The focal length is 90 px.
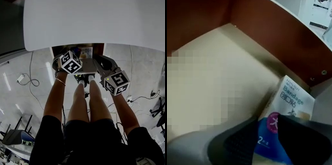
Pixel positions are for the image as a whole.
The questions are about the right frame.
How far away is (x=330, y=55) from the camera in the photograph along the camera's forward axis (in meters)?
0.12

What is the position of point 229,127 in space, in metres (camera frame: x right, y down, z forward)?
(-0.031, 0.065, 0.121)

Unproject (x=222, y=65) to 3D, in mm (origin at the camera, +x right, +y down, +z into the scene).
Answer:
(-49, -30, 153)

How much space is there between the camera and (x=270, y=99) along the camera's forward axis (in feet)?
0.49

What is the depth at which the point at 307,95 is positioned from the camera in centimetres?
15.4

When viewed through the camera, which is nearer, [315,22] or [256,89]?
[256,89]

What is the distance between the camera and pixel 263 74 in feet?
0.57

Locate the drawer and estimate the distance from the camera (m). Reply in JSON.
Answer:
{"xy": [280, 32], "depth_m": 0.148}

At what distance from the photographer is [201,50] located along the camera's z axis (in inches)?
5.92

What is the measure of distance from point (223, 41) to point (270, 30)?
10.2 centimetres

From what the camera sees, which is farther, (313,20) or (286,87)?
(313,20)

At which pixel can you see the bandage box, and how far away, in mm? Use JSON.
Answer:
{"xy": [295, 98], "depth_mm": 144}

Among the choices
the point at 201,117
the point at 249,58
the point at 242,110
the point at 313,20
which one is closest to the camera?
the point at 201,117

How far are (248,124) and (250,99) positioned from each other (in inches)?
2.62

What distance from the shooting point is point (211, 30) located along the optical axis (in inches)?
6.87

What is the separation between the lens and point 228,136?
0.06m

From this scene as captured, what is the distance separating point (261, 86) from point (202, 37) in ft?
0.52

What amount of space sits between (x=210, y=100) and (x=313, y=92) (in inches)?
8.70

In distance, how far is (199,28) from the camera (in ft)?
0.48
